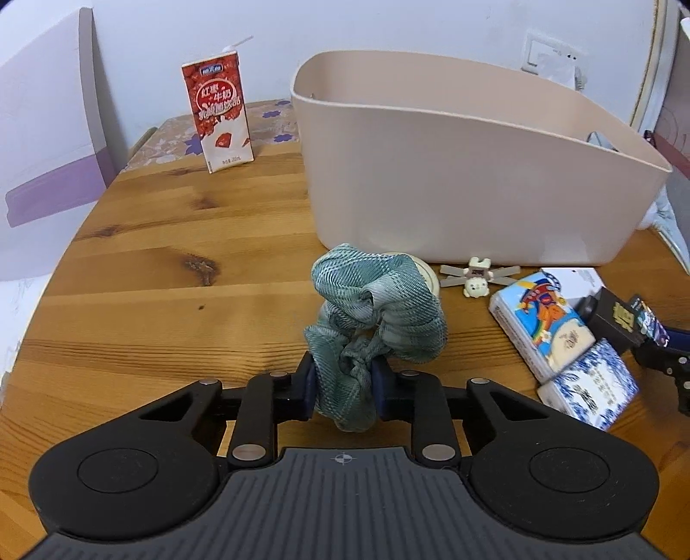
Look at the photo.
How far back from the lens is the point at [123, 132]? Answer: 0.478 m
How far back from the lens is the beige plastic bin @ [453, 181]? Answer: 0.159 m
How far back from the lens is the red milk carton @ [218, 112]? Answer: 0.278 m
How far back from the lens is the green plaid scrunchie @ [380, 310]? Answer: 0.123 m
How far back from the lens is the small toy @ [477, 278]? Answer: 0.206 m
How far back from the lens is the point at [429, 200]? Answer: 0.172 m
